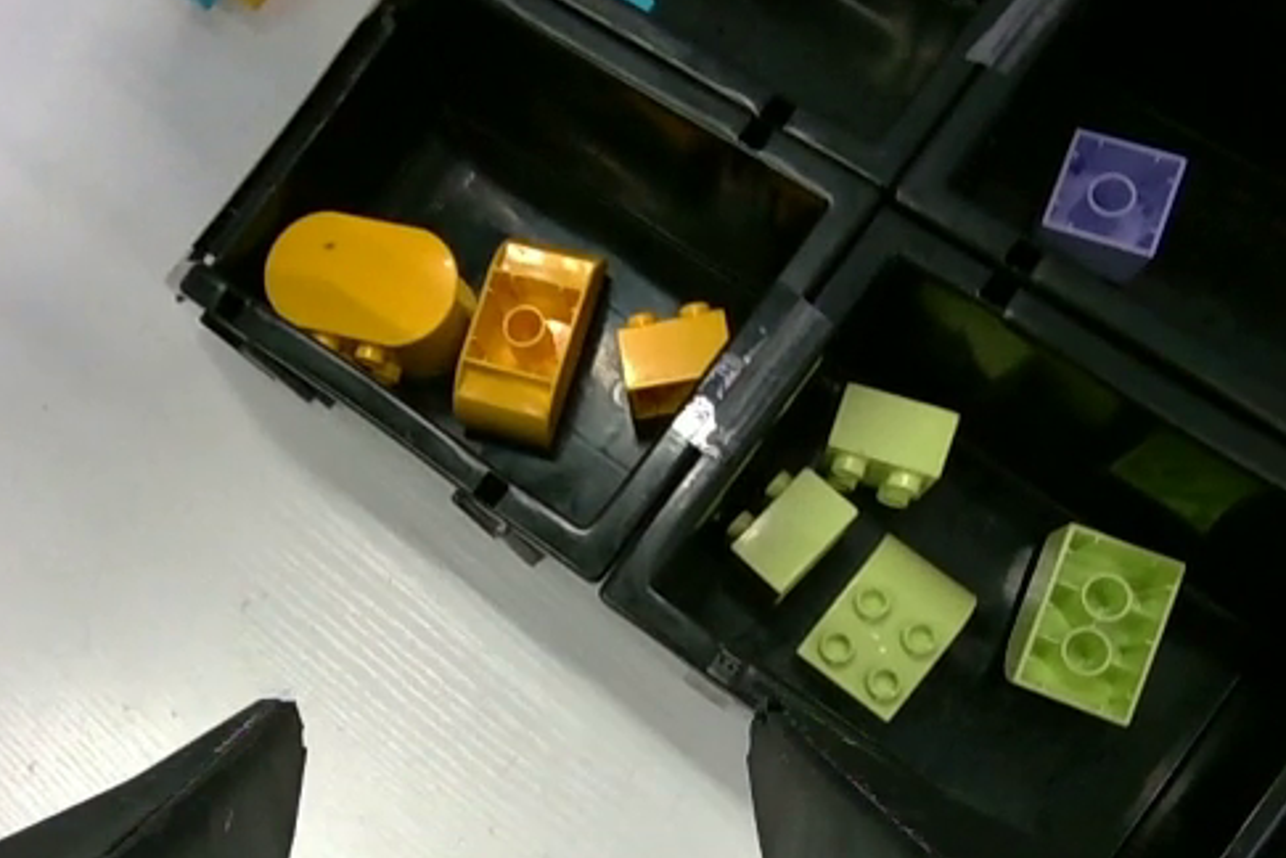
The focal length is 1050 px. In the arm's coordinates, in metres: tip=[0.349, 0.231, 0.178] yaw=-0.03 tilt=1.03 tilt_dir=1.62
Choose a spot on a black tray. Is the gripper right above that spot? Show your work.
Black tray: pixel (1244, 740)
Spot straight below the gripper: (609, 741)
Error right in the image: about 0.172 m
Error up in the image: about -0.002 m
Image right, in the arm's axes = (cos(yaw), sin(yaw)) = (cos(-0.03), sin(-0.03)) = (1.000, -0.030)
Image up, in the arm's axes = (-sin(yaw), cos(yaw)) = (0.030, 1.000)
Move = error right * image right + error up * image up = 0.172 * (1.000, -0.030) + (-0.002) * (0.030, 1.000) = (0.172, -0.007) m
Goal = tip + move = (0.349, 0.231) + (0.172, -0.007) = (0.521, 0.224) m
Distance to move = sqrt(0.172^2 + (-0.007)^2) = 0.172 m
Lined up (within 0.02 m)? 0.172 >= 0.02, so no
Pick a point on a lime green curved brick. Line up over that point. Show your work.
Lime green curved brick: pixel (1086, 642)
Spot straight below the gripper: (609, 741)
Error right in the image: about 0.131 m
Error up in the image: about 0.025 m
Image right, in the arm's axes = (cos(yaw), sin(yaw)) = (cos(-0.03), sin(-0.03)) = (1.000, -0.030)
Image up, in the arm's axes = (-sin(yaw), cos(yaw)) = (0.030, 1.000)
Move = error right * image right + error up * image up = 0.131 * (1.000, -0.030) + 0.025 * (0.030, 1.000) = (0.132, 0.021) m
Goal = tip + move = (0.349, 0.231) + (0.132, 0.021) = (0.481, 0.252) m
Distance to move = sqrt(0.132^2 + 0.021^2) = 0.134 m
Lined up to begin with (within 0.02 m)? 0.134 >= 0.02, so no
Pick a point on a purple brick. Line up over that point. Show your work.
Purple brick: pixel (1115, 197)
Spot straight below the gripper: (609, 741)
Error right in the image: about 0.149 m
Error up in the image: about 0.153 m
Image right, in the arm's axes = (cos(yaw), sin(yaw)) = (cos(-0.03), sin(-0.03)) = (1.000, -0.030)
Image up, in the arm's axes = (-sin(yaw), cos(yaw)) = (0.030, 1.000)
Move = error right * image right + error up * image up = 0.149 * (1.000, -0.030) + 0.153 * (0.030, 1.000) = (0.154, 0.149) m
Goal = tip + move = (0.349, 0.231) + (0.154, 0.149) = (0.503, 0.380) m
Distance to move = sqrt(0.154^2 + 0.149^2) = 0.214 m
Lined up to begin with (within 0.02 m)? 0.214 >= 0.02, so no
